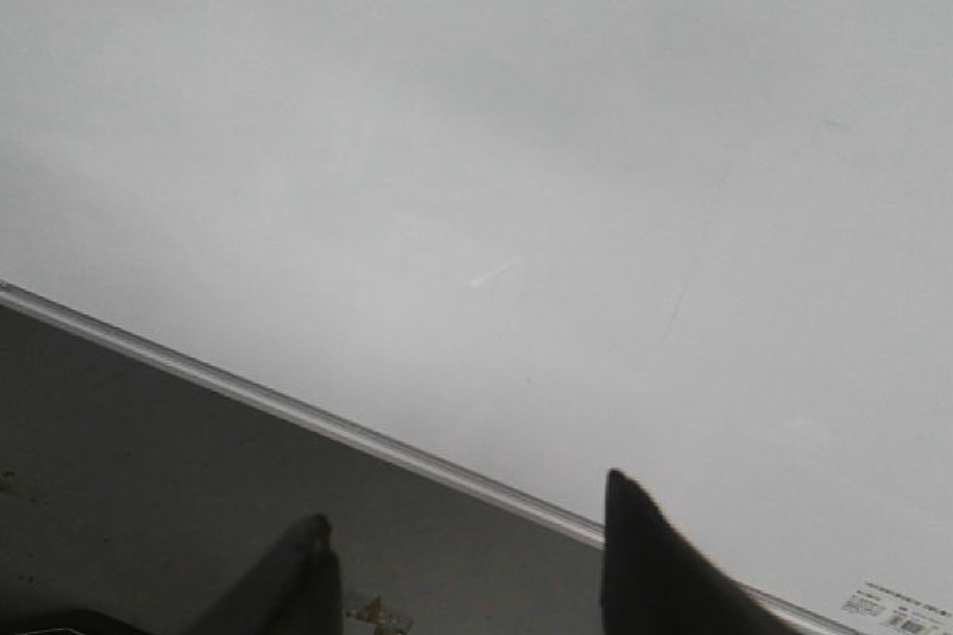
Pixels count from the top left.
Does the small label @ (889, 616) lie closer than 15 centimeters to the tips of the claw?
No
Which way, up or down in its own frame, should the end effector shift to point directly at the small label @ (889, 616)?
Down
